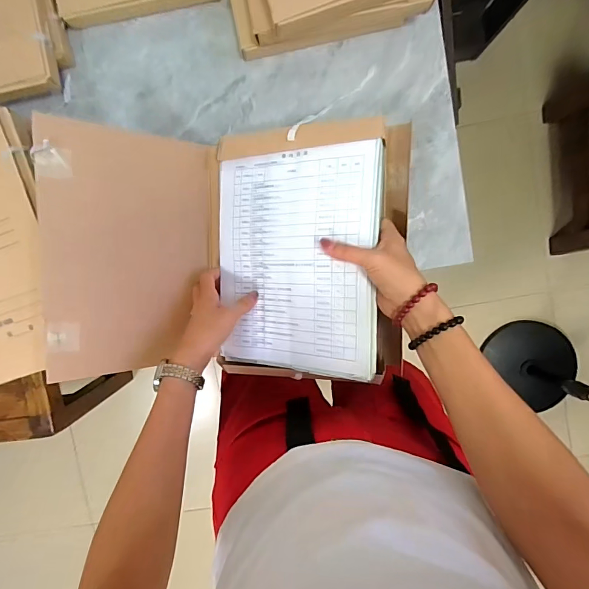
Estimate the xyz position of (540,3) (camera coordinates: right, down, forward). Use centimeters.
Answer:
(74.1, -88.4, 124.0)

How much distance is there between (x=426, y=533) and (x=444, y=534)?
0.02 metres

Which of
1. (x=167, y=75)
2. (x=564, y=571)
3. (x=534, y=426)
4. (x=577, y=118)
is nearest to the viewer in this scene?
(x=564, y=571)

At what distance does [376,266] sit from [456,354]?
0.12 metres

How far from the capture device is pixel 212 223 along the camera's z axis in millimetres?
568

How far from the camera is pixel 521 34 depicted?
1.27 meters

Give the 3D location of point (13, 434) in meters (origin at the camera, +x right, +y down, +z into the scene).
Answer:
(-0.749, 0.374, 0.967)

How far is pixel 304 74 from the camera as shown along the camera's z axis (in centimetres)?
55.0

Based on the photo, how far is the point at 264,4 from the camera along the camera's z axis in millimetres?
472

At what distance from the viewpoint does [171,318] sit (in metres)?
0.54

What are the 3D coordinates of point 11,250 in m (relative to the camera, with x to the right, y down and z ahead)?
(-0.347, -0.053, 0.448)

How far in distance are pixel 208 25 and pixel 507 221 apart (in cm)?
127.2

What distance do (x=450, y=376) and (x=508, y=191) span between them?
128.7 cm

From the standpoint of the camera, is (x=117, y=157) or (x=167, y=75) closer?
(x=117, y=157)

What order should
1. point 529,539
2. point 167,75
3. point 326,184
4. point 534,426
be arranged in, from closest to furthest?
point 529,539, point 534,426, point 326,184, point 167,75

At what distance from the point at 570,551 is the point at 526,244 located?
1.37m

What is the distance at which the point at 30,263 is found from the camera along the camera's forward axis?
17.83 inches

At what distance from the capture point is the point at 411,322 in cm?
40.9

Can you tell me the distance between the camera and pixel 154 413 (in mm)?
407

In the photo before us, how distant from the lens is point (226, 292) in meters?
0.54

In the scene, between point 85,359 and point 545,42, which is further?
point 545,42

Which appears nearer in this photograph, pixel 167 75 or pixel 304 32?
pixel 304 32

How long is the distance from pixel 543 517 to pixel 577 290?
1344 mm
